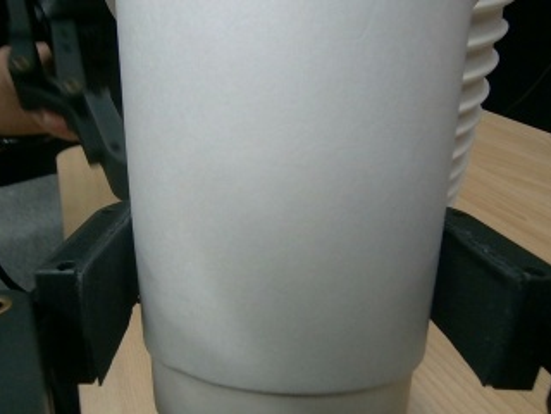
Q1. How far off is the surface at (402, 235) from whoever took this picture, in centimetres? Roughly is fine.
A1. 7

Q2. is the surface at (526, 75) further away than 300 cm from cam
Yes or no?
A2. no

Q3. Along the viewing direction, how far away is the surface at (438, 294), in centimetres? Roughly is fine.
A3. 9

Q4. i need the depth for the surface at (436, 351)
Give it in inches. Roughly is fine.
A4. 10

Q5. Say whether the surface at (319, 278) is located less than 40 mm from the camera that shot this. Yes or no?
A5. no

